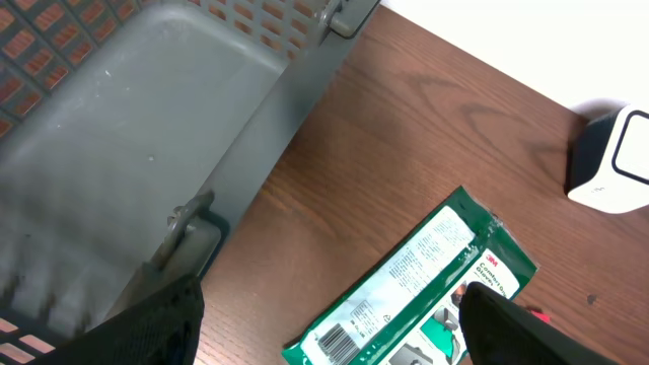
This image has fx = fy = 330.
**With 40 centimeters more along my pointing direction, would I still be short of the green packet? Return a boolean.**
false

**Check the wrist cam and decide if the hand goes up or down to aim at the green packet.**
down

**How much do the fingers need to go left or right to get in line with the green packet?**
right by 6.7 centimeters

